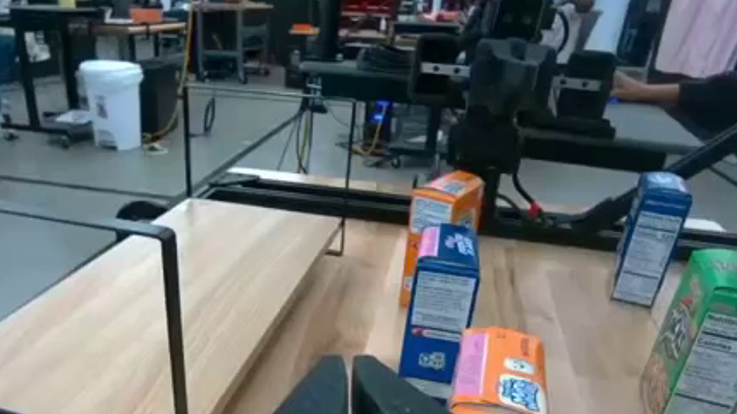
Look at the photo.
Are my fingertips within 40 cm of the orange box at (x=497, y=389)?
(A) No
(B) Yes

B

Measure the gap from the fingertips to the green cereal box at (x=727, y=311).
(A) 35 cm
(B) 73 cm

A

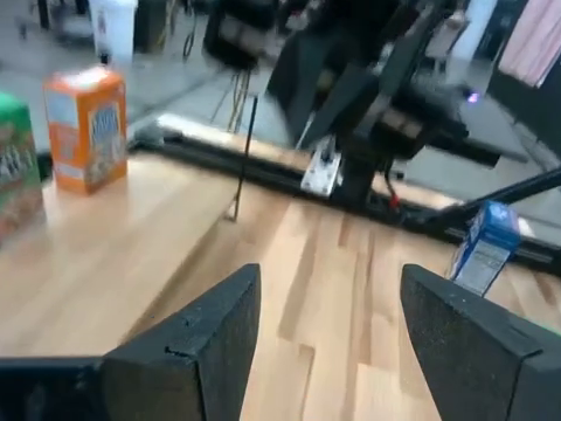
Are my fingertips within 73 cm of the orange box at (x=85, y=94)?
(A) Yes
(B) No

A

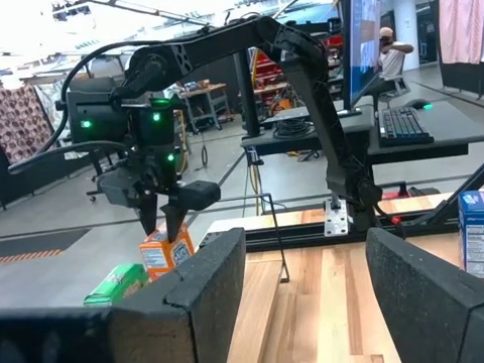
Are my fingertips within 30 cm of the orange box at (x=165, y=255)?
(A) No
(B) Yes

A

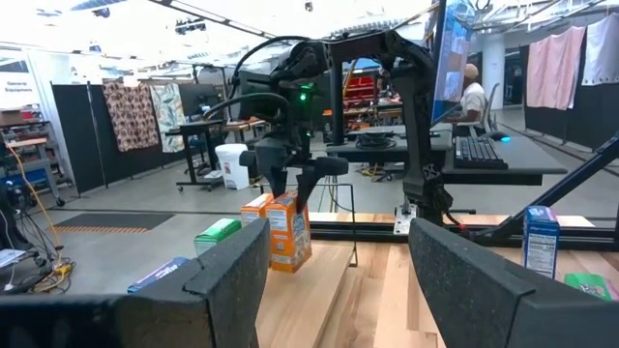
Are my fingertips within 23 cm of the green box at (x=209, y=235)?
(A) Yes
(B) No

B

